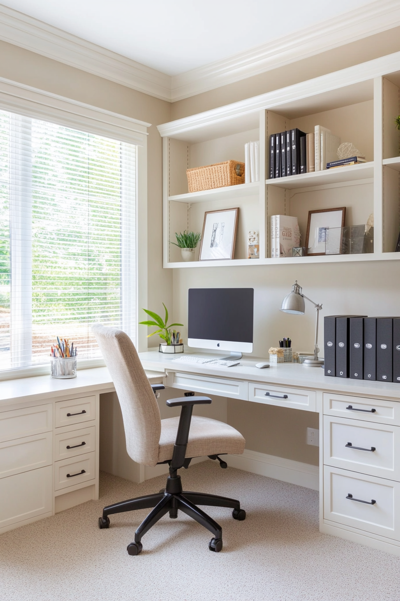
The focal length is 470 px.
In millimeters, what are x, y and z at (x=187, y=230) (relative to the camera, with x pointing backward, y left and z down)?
(-3598, 98, -539)

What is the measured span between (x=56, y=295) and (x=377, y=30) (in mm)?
2374

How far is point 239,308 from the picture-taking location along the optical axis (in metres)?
2.91

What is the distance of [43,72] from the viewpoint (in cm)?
279

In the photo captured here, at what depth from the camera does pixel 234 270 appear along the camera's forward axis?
326cm

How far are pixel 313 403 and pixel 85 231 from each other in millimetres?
1822

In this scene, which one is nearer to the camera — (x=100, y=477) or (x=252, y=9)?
(x=252, y=9)

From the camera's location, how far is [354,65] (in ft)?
8.11

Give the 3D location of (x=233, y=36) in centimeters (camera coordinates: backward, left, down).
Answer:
(-285, -20, -160)

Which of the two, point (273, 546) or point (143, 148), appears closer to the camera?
point (273, 546)

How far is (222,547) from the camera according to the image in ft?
7.11

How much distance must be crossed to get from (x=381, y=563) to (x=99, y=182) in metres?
2.69

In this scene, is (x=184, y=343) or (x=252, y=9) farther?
(x=184, y=343)

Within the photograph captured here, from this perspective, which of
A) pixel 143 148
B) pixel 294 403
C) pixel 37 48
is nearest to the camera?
pixel 294 403

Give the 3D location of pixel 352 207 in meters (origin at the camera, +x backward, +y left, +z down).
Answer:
(-2.68, -0.88, -0.53)

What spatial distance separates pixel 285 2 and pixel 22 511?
9.74 ft

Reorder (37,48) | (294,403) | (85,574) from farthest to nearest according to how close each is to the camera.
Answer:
(37,48) → (294,403) → (85,574)

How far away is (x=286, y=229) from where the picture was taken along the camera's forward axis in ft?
9.09

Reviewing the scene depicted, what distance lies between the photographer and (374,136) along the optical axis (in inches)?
91.5

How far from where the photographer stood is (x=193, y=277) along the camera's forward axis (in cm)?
352

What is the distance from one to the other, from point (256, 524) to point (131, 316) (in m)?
1.63

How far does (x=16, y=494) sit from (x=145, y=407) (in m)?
0.84

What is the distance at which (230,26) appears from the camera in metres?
2.73
